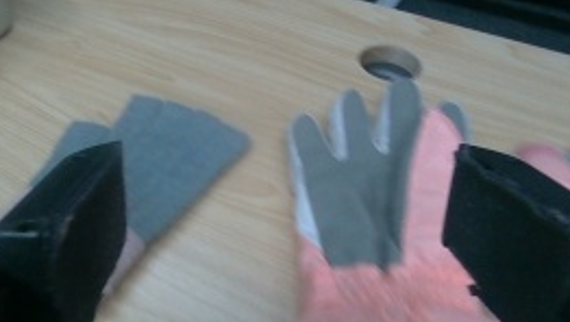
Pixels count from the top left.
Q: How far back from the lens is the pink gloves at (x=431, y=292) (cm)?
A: Maybe 20.4 centimetres.
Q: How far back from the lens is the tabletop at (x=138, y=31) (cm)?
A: Maybe 39.7 centimetres.
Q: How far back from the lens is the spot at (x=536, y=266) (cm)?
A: Maybe 7.6 centimetres.
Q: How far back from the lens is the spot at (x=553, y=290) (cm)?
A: Maybe 7.2 centimetres.
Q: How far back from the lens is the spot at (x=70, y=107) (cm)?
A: Maybe 32.7 centimetres.
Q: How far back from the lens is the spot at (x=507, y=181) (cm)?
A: Maybe 8.4 centimetres.
